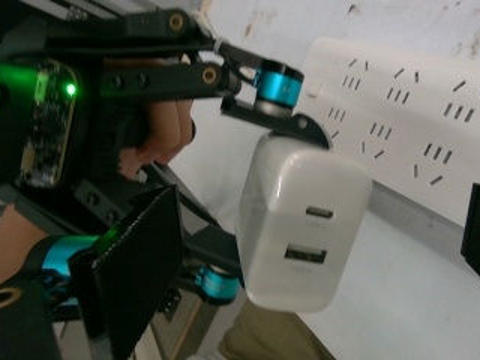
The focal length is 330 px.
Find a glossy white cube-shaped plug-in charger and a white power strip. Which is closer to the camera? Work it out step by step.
Glossy white cube-shaped plug-in charger: at (308, 186), depth: about 7.2 cm
White power strip: at (450, 123), depth: about 18.4 cm
Comparison: 7.2 < 18.4
Closer to the camera: glossy white cube-shaped plug-in charger
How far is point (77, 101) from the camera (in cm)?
9.8
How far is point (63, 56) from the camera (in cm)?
10.2
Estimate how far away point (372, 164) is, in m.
0.215
